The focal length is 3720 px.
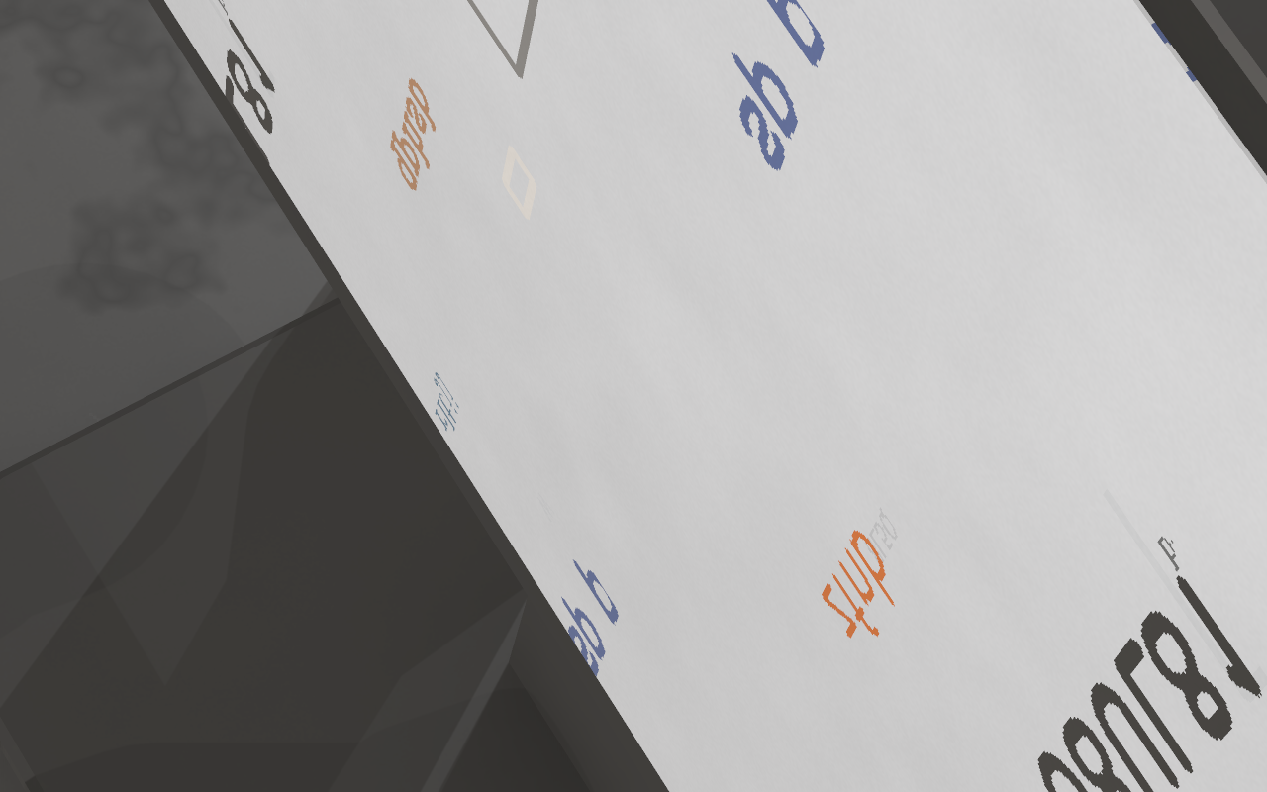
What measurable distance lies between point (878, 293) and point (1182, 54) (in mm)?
95

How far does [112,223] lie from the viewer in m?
0.749

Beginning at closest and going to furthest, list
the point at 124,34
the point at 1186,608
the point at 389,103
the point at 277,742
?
the point at 1186,608, the point at 389,103, the point at 277,742, the point at 124,34

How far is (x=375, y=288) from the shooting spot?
24.83 inches

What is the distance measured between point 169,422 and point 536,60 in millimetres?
239

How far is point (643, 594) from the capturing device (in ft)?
1.896

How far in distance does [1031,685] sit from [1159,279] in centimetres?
9.5

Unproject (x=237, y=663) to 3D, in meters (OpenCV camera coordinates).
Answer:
(-0.075, 0.051, 0.707)

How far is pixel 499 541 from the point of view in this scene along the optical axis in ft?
2.100

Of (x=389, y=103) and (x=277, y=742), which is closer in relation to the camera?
(x=389, y=103)

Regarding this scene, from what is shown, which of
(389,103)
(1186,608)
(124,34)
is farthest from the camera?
(124,34)

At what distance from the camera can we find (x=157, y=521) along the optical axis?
71.6 centimetres

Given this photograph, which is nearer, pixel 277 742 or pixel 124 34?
pixel 277 742

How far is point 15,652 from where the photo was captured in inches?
27.66

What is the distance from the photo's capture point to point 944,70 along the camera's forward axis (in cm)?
39.2

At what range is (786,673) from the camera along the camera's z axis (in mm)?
535

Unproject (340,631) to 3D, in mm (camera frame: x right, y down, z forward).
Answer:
(-56, 45, 712)

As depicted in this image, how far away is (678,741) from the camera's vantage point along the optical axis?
600 mm

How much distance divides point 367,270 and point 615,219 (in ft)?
0.428

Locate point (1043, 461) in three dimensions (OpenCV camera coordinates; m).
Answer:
(0.046, 0.007, 0.418)

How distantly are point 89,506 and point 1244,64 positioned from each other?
1.357 ft

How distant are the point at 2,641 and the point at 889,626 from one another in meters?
0.265
